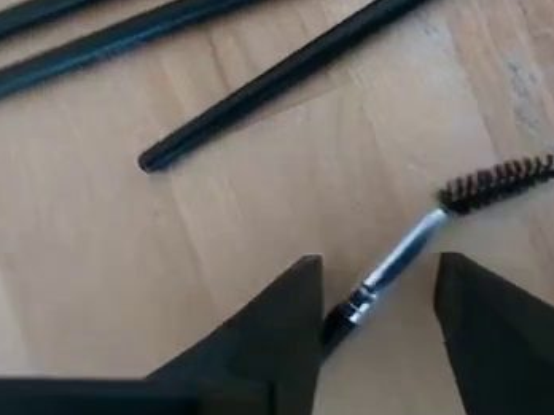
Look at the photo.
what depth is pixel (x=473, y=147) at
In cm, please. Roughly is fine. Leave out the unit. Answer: 11
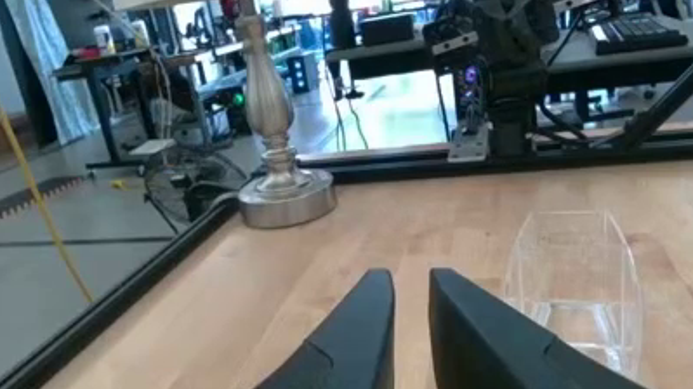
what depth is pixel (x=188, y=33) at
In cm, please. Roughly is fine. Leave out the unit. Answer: 422
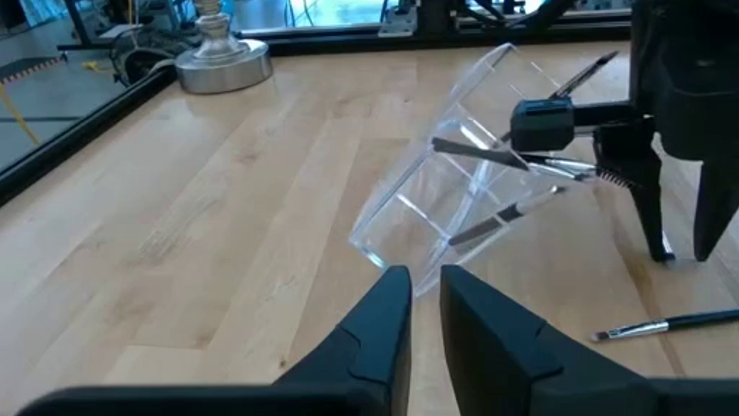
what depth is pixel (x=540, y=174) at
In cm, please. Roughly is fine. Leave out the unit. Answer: 26
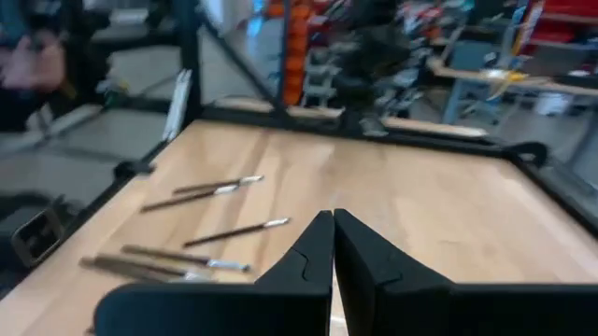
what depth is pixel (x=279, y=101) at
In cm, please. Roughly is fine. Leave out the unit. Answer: 70
